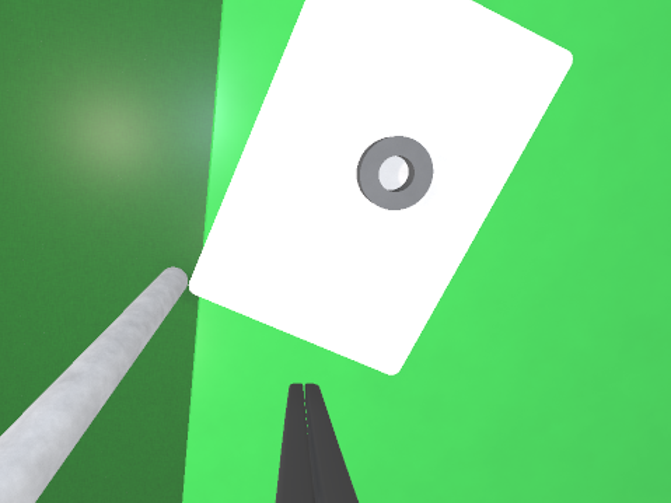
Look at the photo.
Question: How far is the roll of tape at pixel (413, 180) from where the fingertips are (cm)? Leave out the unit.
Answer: 28.0

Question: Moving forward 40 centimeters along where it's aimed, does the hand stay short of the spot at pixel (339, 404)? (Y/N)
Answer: N

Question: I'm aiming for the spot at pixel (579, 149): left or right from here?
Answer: right

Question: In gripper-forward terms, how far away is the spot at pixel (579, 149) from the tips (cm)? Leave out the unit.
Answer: 27.1

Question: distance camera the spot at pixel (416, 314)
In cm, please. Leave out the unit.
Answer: 42.9

